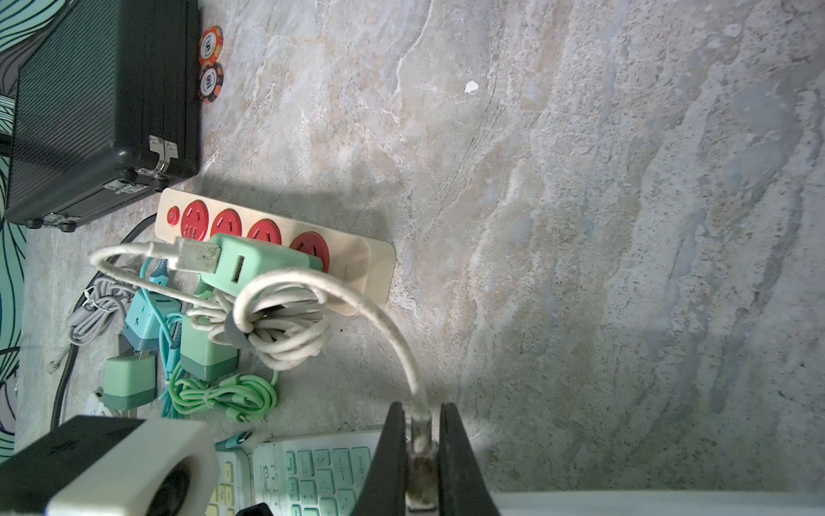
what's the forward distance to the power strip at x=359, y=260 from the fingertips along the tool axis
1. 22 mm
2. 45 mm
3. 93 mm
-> 3
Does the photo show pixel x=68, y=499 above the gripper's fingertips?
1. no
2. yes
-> 1
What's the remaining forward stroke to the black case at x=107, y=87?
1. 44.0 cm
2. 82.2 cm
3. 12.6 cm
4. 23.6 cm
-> 4
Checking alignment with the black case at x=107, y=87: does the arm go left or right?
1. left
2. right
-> 1
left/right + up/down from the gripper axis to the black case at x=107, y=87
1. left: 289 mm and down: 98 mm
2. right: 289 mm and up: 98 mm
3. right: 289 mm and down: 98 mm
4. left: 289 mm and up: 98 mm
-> 4
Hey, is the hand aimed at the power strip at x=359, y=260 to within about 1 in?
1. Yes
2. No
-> 2
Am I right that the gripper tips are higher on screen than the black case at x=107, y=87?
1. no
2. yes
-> 1
